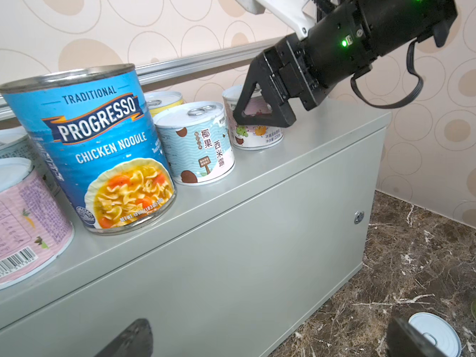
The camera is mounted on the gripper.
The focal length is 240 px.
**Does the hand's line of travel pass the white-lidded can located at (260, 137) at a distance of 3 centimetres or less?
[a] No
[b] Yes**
b

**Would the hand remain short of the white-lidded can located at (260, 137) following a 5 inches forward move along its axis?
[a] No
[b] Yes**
b

